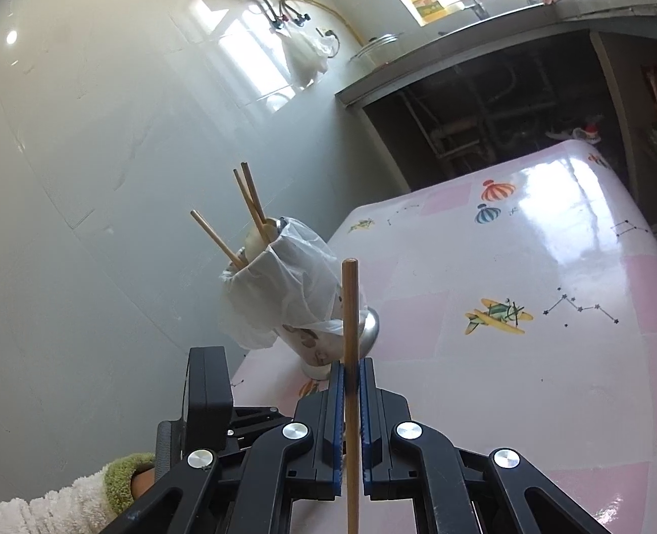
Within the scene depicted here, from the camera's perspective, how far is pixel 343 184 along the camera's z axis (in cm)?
112.0

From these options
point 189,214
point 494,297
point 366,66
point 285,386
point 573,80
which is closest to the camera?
point 494,297

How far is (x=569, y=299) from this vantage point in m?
0.219

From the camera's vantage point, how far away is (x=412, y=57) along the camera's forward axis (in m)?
0.907

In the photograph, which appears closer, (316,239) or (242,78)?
(316,239)

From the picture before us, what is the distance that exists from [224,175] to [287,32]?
2.420 feet

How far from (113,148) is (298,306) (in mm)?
666

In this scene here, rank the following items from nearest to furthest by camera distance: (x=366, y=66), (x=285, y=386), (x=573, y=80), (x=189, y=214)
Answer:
1. (x=285, y=386)
2. (x=189, y=214)
3. (x=573, y=80)
4. (x=366, y=66)

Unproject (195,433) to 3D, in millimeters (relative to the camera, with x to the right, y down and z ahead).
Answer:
(-83, 97, 155)

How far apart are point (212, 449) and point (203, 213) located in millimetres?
679

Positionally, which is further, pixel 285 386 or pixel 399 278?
pixel 399 278

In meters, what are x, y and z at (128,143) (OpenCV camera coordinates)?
(-0.500, -0.315, 0.612)

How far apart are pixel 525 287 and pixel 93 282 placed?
29.99 inches

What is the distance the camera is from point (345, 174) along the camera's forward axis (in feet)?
3.715

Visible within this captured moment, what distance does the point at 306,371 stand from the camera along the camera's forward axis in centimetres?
37.9

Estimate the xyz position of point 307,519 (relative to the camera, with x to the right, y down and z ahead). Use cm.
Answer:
(-2.4, 22.1, 20.8)

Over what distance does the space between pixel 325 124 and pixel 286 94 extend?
0.646ft

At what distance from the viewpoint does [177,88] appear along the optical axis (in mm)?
705

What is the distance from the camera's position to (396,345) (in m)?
0.325

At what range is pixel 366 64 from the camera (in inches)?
50.33

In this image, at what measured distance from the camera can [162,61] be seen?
66.9 cm

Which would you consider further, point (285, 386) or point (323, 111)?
point (323, 111)
